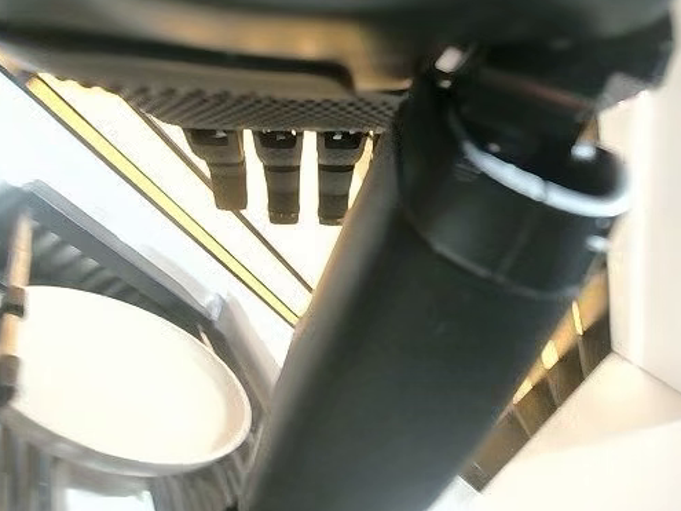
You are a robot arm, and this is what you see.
What depth does the camera see the surface at column 211, row 364 at?
Answer:
42.1 centimetres
How far is the surface at column 245, row 28 to the surface at column 348, row 240?
Answer:
3.2 centimetres
how far is it the surface at column 211, row 364 to the surface at column 139, row 65
Answer:
40.6 centimetres
For this image, determine the depth of the surface at column 175, row 404.
Answer:
34.7 centimetres
If you measured straight from the surface at column 429, row 446 to the surface at column 442, row 347 with a ruler, what would you get?
Answer:
2.2 centimetres
what is distance of the surface at column 139, row 65 to the camera
Answer:
5.3 centimetres
depth of the surface at column 442, row 347
Answer:
6.4 centimetres
Is the surface at column 429, row 446 at a shallower depth than the surface at column 245, row 28?
Answer:
No
